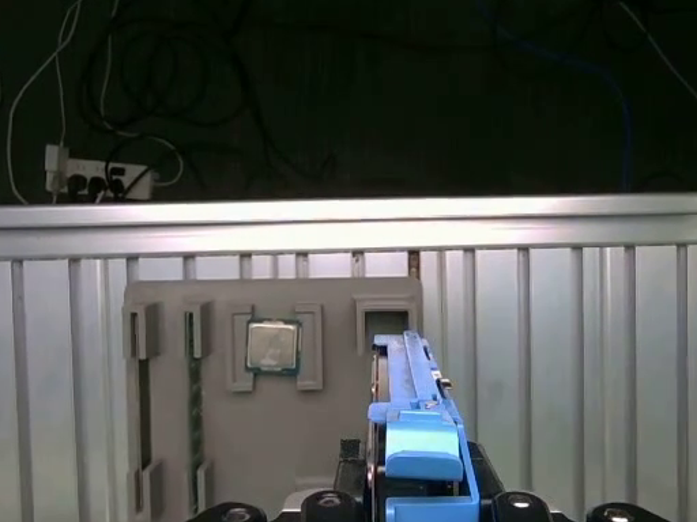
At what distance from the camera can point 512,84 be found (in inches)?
47.04

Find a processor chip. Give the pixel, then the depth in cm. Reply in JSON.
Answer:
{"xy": [274, 344], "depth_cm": 36.8}

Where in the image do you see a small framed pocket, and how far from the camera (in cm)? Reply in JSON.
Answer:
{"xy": [385, 322], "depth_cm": 37.6}

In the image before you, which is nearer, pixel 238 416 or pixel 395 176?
pixel 238 416

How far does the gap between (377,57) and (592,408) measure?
39.07 inches

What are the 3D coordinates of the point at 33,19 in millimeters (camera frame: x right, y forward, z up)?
(-692, 1212, 532)

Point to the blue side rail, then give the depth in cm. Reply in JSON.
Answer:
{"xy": [424, 466], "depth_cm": 11.7}

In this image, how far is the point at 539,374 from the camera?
38.4 centimetres

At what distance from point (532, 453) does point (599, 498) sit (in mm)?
62

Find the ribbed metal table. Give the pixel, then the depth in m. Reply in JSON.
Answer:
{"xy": [626, 369], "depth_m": 0.383}

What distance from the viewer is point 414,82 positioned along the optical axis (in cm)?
119.6

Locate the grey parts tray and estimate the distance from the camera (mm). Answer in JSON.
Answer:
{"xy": [221, 466], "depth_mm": 381}

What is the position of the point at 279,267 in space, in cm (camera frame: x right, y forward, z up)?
(-4.8, 38.4, -0.4)

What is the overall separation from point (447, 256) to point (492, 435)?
0.135m

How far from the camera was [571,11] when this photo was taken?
1.183 meters

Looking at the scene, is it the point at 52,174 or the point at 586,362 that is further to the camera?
the point at 52,174

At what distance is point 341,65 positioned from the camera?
1195 millimetres

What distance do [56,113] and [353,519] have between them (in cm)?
134.0

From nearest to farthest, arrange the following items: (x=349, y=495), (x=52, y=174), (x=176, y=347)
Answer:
(x=349, y=495), (x=176, y=347), (x=52, y=174)

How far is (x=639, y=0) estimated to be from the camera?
1178 mm

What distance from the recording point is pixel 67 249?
387 millimetres

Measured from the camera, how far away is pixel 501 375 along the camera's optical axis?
1.263 ft

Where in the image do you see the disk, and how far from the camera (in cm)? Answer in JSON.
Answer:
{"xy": [413, 384], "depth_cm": 16.5}
